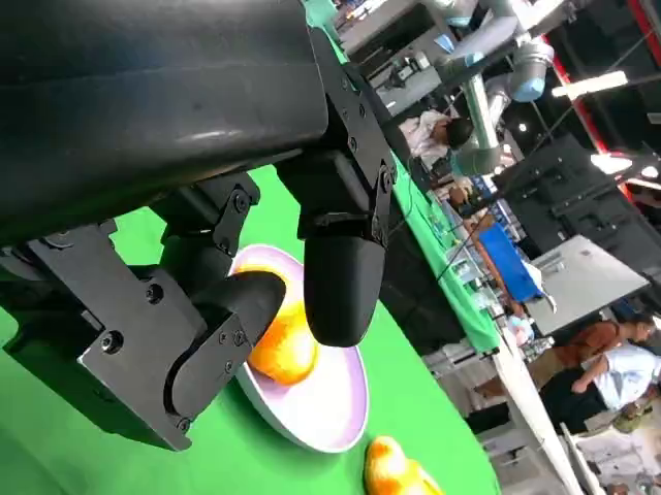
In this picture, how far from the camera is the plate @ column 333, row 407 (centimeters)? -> It's roughly 37.7 centimeters from the lens.
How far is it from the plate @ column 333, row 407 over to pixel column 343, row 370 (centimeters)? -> They're about 5.2 centimeters apart.
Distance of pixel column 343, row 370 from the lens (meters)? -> Around 0.424 meters.
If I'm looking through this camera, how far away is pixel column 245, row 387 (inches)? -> The depth is 10.9 inches.
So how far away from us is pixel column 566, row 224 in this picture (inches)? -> 87.5 inches from the camera.
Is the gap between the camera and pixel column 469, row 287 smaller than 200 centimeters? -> Yes.
